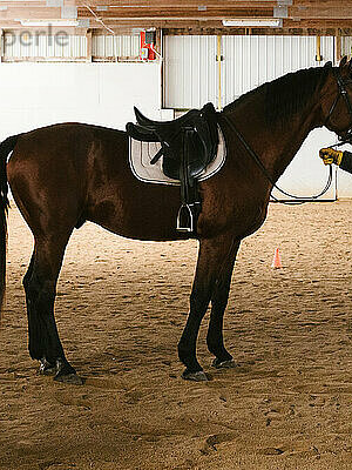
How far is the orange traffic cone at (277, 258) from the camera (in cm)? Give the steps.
Opposite edges: (276, 248), (276, 268)
Physical size ≈ 23.0 cm
Size in the image = 268 - 248 = 20 px
Focal length ≈ 850 px
Depth = focal length · physical size / size in the image = 850 · 23.0 / 20 = 977.5 cm
